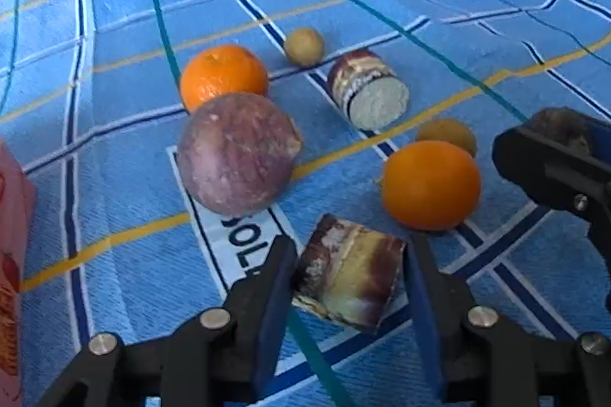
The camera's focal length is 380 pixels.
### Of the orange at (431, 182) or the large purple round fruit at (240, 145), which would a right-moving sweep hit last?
the orange

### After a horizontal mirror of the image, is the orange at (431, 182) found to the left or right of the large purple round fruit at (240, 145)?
left

